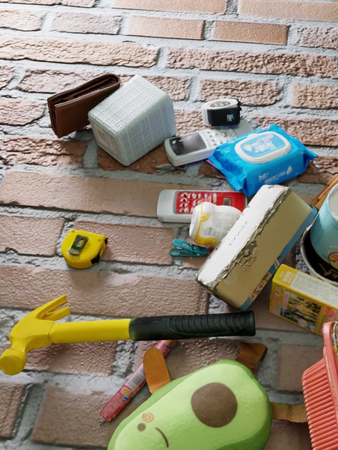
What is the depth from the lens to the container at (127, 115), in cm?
93.2
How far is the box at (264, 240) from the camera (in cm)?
75.6
